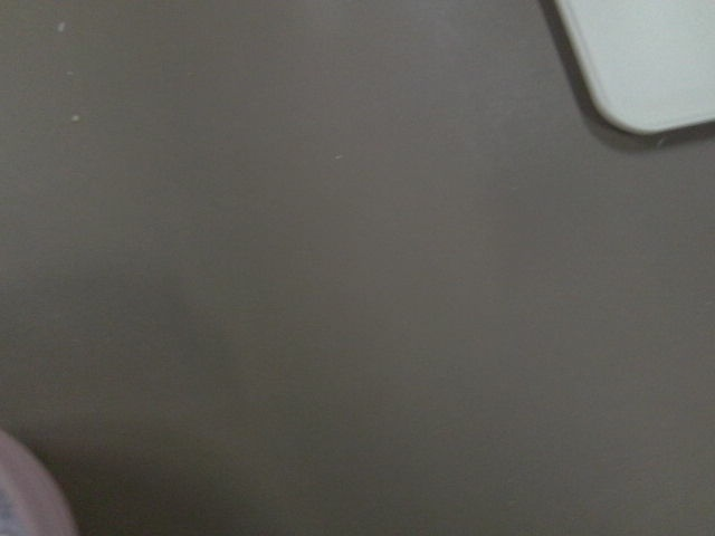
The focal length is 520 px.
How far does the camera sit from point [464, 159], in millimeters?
351 millimeters
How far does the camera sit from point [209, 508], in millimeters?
302 millimeters
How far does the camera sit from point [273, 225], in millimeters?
337 millimeters
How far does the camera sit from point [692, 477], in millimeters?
313 millimeters
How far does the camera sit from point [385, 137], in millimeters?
352 millimeters
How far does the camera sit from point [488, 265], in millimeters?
336 millimeters
